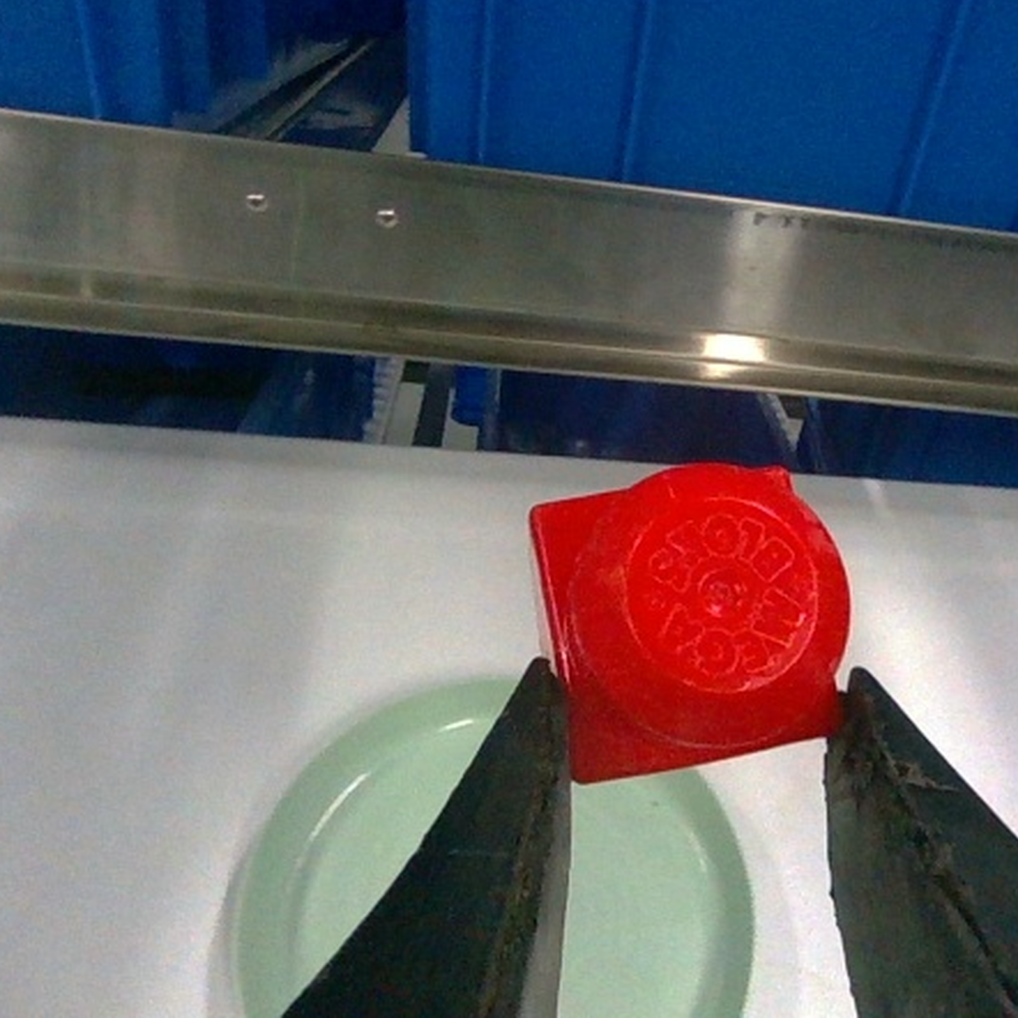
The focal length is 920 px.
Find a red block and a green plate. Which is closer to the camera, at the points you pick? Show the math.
Red block: pixel (694, 623), depth ≈ 9.3 cm
Green plate: pixel (639, 897), depth ≈ 35.1 cm
Compare the depths: 9.3 < 35.1
Answer: red block
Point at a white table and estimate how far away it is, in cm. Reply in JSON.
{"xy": [90, 604], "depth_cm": 42.2}
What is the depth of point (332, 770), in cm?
36.1
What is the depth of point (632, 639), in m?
0.091
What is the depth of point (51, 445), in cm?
49.4
